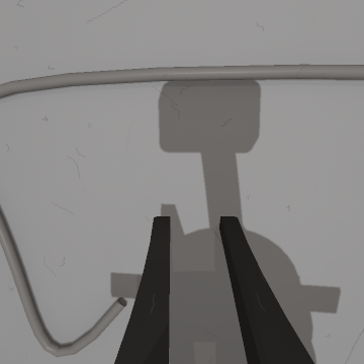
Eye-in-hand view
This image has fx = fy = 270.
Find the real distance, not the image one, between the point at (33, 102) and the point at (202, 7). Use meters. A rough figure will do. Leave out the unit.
0.09
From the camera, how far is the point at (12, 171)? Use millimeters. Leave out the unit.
137
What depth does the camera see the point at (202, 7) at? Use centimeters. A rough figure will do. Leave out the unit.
11
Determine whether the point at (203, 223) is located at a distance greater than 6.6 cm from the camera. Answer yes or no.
Yes.
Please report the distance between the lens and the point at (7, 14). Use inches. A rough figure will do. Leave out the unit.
5
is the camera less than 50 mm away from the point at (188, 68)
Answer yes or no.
No.
